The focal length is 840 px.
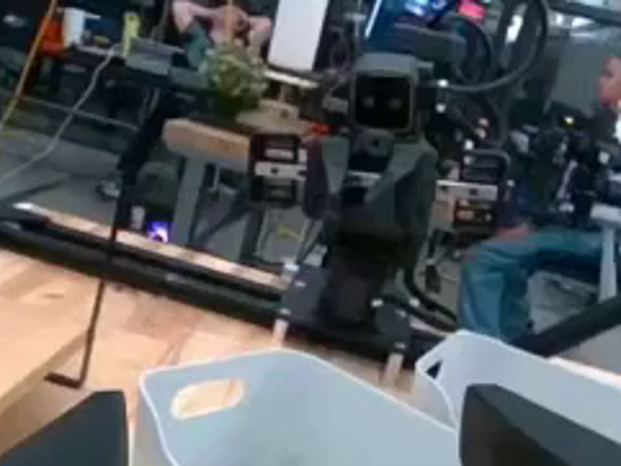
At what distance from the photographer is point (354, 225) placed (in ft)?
2.043

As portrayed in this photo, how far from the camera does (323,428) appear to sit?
0.498 meters

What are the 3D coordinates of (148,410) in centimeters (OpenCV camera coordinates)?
(-7.9, 8.6, 39.2)

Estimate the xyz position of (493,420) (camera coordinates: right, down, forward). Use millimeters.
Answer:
(21, 22, 99)

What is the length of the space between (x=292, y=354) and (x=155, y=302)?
0.297 meters

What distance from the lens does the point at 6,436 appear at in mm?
471

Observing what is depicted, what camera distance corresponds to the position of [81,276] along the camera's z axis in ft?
2.564

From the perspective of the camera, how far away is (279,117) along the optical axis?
2.382 m

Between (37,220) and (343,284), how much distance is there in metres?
0.335

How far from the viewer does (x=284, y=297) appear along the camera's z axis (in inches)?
31.51

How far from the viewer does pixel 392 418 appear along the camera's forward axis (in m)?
0.473

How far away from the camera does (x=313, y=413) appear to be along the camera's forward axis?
1.646 ft

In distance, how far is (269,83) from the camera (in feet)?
8.718

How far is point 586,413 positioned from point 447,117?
0.814 ft

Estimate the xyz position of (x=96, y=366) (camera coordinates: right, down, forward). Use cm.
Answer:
(-15.8, 9.9, 59.8)

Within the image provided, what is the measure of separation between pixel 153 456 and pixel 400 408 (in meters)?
0.149
